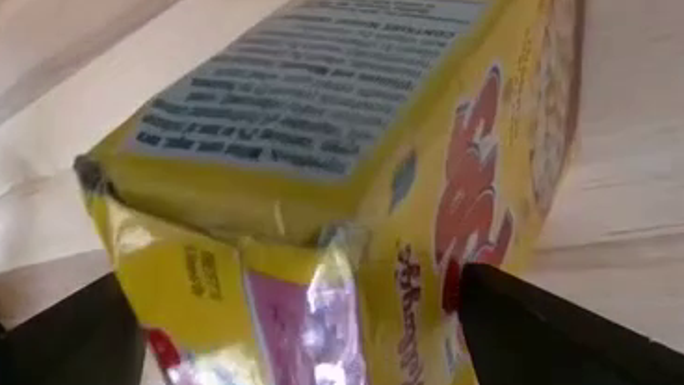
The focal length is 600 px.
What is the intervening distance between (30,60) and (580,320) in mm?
273

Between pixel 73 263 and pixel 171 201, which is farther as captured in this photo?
pixel 73 263

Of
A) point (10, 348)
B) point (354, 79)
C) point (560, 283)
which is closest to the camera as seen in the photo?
point (10, 348)

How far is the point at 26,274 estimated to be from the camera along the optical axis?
1.343 ft

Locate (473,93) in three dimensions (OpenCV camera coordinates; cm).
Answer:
(2.0, -1.5, 9.5)

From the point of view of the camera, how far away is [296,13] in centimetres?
11.2

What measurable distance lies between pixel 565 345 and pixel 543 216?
0.087 metres

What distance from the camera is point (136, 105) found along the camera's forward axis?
9.99 inches

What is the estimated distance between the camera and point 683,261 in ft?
0.595

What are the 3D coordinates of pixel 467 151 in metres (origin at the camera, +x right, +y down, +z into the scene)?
(0.019, -0.006, 0.097)

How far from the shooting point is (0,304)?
0.468 m

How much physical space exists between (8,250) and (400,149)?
1.353 ft

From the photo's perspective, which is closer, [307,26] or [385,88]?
[385,88]

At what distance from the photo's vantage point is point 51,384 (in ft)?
0.201

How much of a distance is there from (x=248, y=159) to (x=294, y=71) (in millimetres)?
24

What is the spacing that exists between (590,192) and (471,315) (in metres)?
0.093

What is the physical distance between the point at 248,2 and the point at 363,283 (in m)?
0.154

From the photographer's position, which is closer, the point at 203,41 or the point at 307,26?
the point at 307,26

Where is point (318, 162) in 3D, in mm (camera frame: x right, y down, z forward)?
(-3, -4, 71)

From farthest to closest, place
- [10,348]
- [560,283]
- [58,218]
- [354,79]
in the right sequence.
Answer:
[58,218] → [560,283] → [354,79] → [10,348]

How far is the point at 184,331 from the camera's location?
0.081 metres

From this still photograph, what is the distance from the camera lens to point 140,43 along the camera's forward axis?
232mm

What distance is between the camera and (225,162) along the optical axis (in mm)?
73
